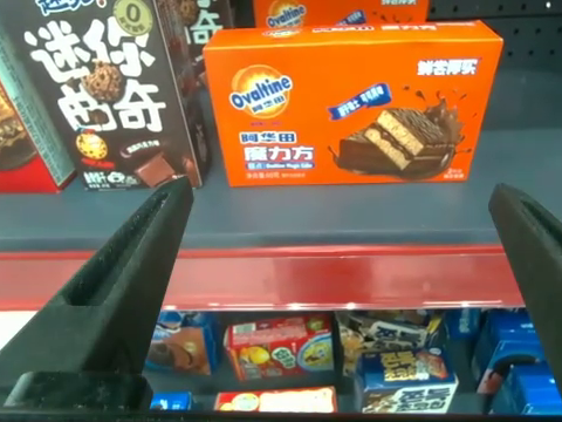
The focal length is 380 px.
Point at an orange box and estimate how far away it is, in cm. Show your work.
Position in the image: (350, 103)
Endpoints: (215, 110), (488, 100)
Size in the image = sqrt((488 - 215)^2 + (110 - 100)^2) = 273 px
Actual size: about 17.3 cm
Distance from the camera = focal length * actual size / size in the image = 380 * 17.3 / 273 = 24.1 cm
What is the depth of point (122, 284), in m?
0.082
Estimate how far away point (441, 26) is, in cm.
22.9
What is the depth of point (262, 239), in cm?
24.1
